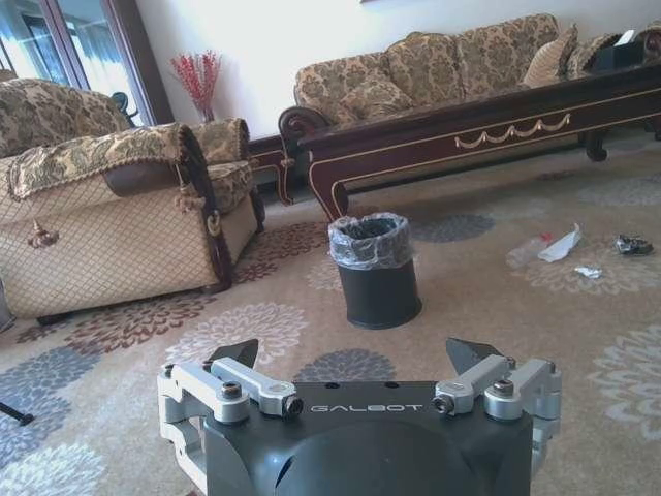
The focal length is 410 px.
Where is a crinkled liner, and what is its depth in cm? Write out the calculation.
Position in the image: (373, 242)
Edges: (331, 244), (409, 239)
Apparent size = √((409 - 331)² + (244 - 239)²) = 78 px
True size ≈ 21.2 cm
Depth = focal length · true size / apparent size = 410 · 21.2 / 78 = 111.4 cm
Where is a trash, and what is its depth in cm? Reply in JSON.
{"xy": [559, 250], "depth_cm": 133.5}
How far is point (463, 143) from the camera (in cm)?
164.7
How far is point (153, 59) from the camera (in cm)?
343.1
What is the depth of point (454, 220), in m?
1.898
